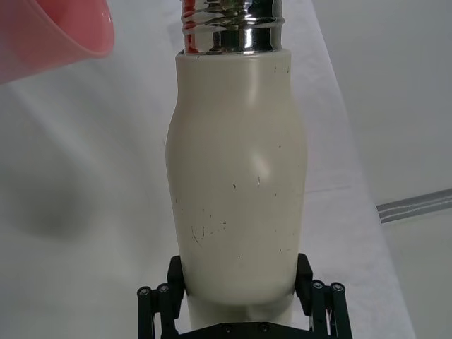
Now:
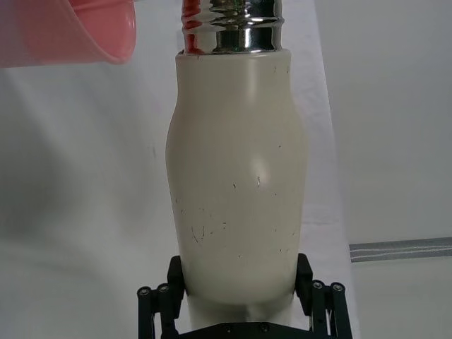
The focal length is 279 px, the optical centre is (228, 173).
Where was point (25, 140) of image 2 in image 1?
[41, 147]
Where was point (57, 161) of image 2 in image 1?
[73, 163]
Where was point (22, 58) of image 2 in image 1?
[18, 69]
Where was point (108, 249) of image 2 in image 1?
[135, 238]
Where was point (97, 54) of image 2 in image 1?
[78, 52]
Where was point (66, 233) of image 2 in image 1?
[92, 226]
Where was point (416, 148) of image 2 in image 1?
[433, 96]
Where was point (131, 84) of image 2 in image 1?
[130, 83]
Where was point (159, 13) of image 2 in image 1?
[147, 10]
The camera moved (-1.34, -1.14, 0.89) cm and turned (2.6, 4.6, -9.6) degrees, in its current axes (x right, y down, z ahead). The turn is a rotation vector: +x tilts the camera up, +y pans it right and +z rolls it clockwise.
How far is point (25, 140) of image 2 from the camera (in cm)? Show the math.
In image 1: (41, 147)
Lens distortion: small
Without the rotation = (41, 147) rotated by (-2.6, -4.6, 9.6) degrees = (14, 124)
Parallax in y = 124 − 140 = -16 px
Pixels from centre = 124 − 173 = -49 px
Depth = (focal length × move down − pixels from centre × move ahead) / parallax = (279 × (-1.14) − (-49) × 0.89) / (-16) = (-318.06 − (-43.61)) / (-16) = -274.45 / (-16) = 17.2 cm
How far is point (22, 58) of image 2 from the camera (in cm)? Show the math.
In image 1: (18, 69)
Lens distortion: small
Without the rotation = (18, 69) rotated by (-2.6, -4.6, 9.6) degrees = (6, 40)
Parallax in y = 40 − 58 = -18 px
Pixels from centre = 40 − 173 = -133 px
Depth = (focal length × move down − pixels from centre × move ahead) / parallax = (279 × (-1.14) − (-133) × 0.89) / (-18) = (-318.06 − (-118.37)) / (-18) = -199.69 / (-18) = 11.1 cm
